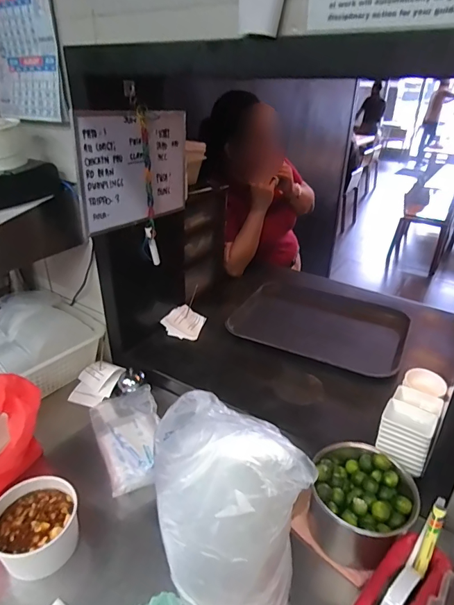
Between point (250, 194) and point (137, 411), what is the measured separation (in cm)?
75.4

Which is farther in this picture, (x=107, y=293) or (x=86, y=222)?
(x=107, y=293)

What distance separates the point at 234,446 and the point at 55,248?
72.1cm

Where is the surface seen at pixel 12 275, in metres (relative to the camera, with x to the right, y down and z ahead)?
(-0.553, -0.071, 1.027)

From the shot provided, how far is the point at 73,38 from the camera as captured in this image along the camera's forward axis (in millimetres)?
679

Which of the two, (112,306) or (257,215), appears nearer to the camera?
(112,306)

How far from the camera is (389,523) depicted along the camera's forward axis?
1.870ft

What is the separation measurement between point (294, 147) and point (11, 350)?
5.405 ft

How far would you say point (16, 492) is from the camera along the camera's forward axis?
24.56 inches

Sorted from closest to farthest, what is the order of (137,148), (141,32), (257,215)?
(141,32), (137,148), (257,215)

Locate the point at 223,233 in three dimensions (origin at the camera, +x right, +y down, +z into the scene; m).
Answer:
(-0.010, -0.221, 1.275)

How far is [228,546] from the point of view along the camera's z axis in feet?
1.378

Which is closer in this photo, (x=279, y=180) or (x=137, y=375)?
(x=137, y=375)

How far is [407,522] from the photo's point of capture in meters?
0.563

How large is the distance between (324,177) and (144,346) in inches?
69.52

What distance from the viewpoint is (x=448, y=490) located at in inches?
24.32

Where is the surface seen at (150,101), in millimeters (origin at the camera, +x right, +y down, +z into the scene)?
(-156, -411, 816)

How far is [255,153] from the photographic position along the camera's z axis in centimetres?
119.1

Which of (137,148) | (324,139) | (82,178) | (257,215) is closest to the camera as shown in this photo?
(82,178)

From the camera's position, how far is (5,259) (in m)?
0.812

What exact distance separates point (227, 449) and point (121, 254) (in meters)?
0.594

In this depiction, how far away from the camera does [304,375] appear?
939mm

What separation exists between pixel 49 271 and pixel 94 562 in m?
0.686
